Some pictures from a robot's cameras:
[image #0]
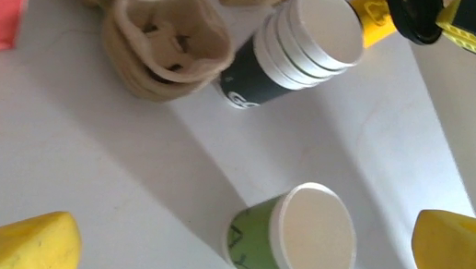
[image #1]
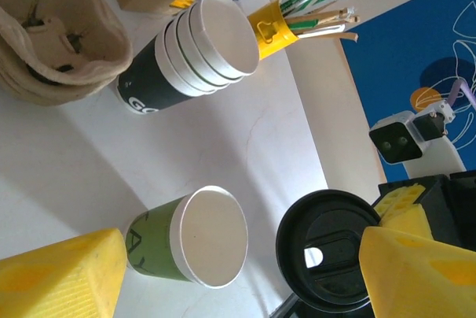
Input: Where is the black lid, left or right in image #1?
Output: right
